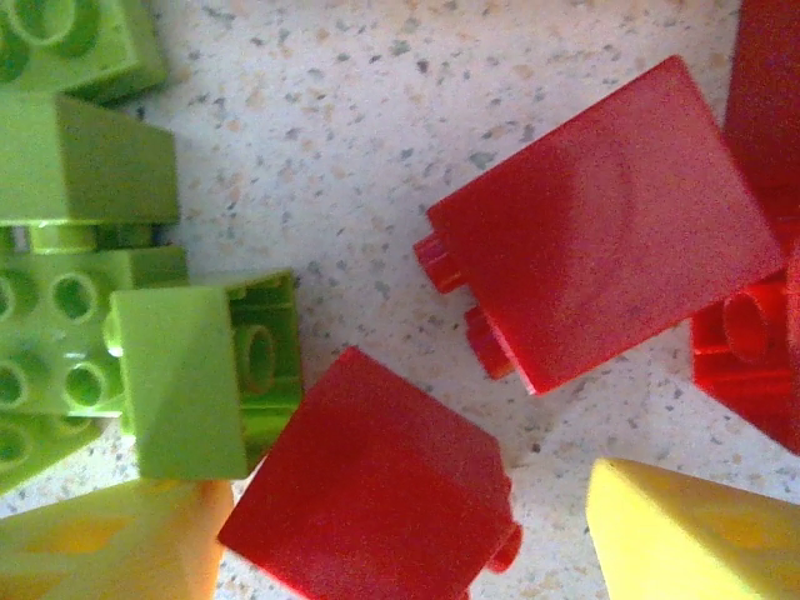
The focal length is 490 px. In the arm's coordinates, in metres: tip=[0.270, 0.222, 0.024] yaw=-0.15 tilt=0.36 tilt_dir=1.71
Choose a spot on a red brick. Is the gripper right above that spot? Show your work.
Red brick: at (375, 488)
Going straight down, the gripper lands at: (409, 486)
Error right in the image ≈ -0.003 m
Error up in the image ≈ 0.009 m
Image right, in the arm's axes = (cos(yaw), sin(yaw)) = (cos(-0.15), sin(-0.15)) = (0.989, -0.149)
Image up, in the arm's axes = (-sin(yaw), cos(yaw)) = (0.149, 0.989)
Move = error right · image right + error up · image up = -0.003 · (0.989, -0.149) + 0.009 · (0.149, 0.989) = (-0.002, 0.009) m
Goal = tip + move = (0.270, 0.222) + (-0.002, 0.009) = (0.268, 0.231) m
Length of the move = √((-0.002)² + 0.009²) = 0.009 m
Lined up (within 0.02 m)? 0.009 < 0.02, so yes
